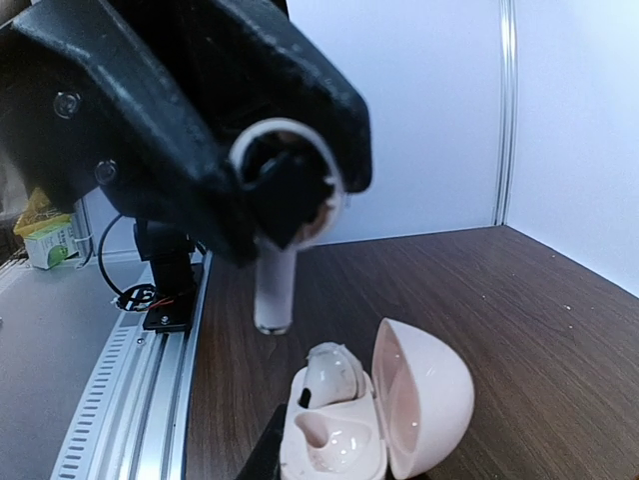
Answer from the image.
What's the distance from my viewpoint to the spot at 570,430 (centimeters)? 23 cm.
Determine whether the spot at 483,269 or the spot at 308,154 is closer to the camera. The spot at 308,154.
What depth would a depth sensor at the camera report for the spot at 569,345 (centimeters)? 34 cm.
Distance of the spot at 102,320 from the lens (centimeters)? 41 cm.
The spot at 257,393 — depth (centimeters)? 31 cm.
How far away does the spot at 428,61 sit from the point where this was shot (centimeters)? 66 cm.
